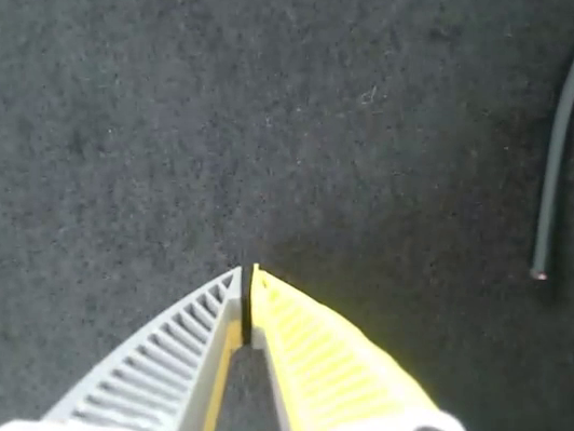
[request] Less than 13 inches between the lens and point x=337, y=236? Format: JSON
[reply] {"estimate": true}
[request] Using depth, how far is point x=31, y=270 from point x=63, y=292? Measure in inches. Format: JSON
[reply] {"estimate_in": 0.5}
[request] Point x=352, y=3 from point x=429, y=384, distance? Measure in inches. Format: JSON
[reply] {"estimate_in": 4.2}
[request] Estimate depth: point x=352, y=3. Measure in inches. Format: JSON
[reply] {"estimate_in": 5.6}
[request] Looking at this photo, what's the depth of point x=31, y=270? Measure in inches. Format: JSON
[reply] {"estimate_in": 5.6}
